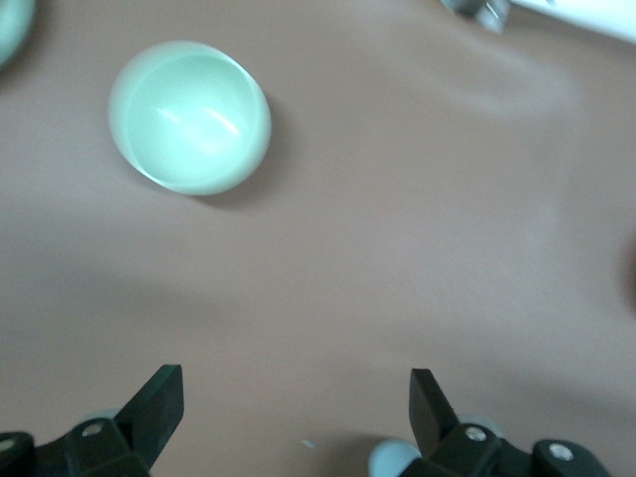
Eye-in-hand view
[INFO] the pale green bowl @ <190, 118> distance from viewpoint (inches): 15.5
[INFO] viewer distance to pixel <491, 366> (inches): 16.7
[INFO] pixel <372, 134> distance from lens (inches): 16.5
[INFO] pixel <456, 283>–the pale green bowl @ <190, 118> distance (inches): 13.1
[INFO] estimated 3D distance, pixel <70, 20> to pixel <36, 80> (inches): 2.9
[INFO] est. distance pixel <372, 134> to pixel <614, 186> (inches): 11.3
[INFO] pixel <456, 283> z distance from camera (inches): 16.6
